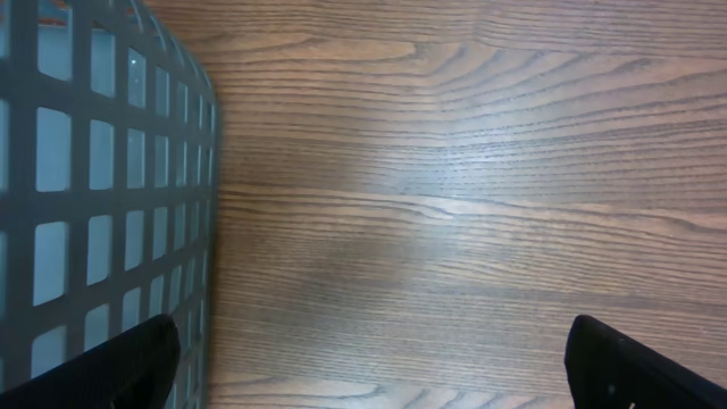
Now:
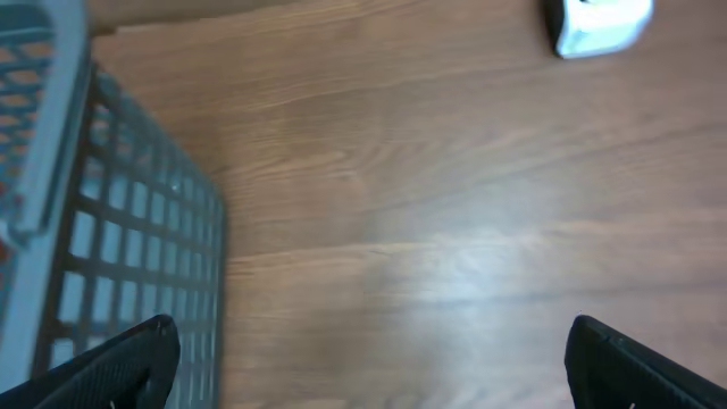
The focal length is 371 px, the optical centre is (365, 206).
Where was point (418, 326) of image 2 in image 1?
[476, 315]
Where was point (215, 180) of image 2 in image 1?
[201, 55]
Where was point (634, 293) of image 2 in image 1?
out of view
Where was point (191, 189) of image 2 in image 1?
[167, 91]
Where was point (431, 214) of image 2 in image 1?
[524, 168]
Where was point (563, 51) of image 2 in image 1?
out of view
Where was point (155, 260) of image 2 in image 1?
[102, 253]
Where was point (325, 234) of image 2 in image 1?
[367, 172]
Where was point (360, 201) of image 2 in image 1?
[426, 131]
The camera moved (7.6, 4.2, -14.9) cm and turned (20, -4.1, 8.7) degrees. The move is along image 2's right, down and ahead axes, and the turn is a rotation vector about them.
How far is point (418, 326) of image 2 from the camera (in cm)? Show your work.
Match in image 1: (476, 315)
Lens distortion: small
With the camera's turn undone = (476, 315) rotated by (-20, 4.1, -8.7) degrees = (559, 458)
Disparity in x = 559 - 418 = 141 px
Pixels from centre = 559 - 365 = 194 px
Depth = (focal length * move right - pixels from centre * move ahead) / disparity = (371 * 7.6 - 194 * (-14.9)) / 141 = (2819.6 - (-2890.6)) / 141 = 5710.2 / 141 = 40.5 cm
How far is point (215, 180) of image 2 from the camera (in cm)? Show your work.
Match in image 1: (201, 55)
Lens distortion: small
With the camera's turn undone = (201, 55) rotated by (-20, 4.1, -8.7) degrees = (231, 215)
Disparity in y = 215 - 180 = 35 px
Pixels from centre = 215 - 206 = 9 px
Depth = (focal length * move down - pixels from centre * move ahead) / disparity = (371 * 4.2 - 9 * (-14.9)) / 35 = (1558.2 - (-134.1)) / 35 = 1692.3 / 35 = 48.4 cm
